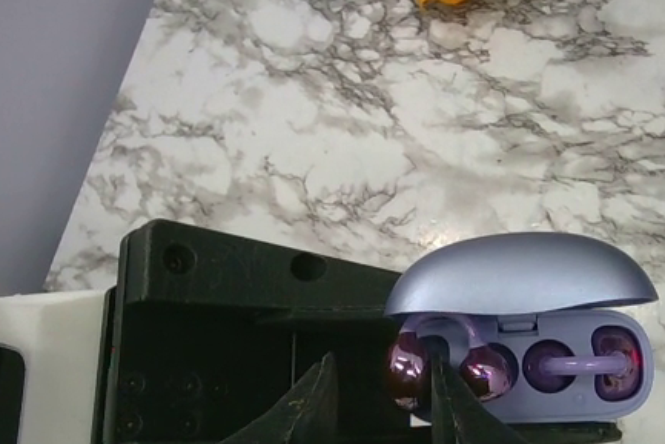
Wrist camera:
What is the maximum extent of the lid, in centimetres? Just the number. 5.3
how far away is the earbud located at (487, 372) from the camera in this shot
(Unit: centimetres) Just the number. 14.3
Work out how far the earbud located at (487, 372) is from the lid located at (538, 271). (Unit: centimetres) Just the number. 2.9
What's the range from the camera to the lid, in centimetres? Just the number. 12.8
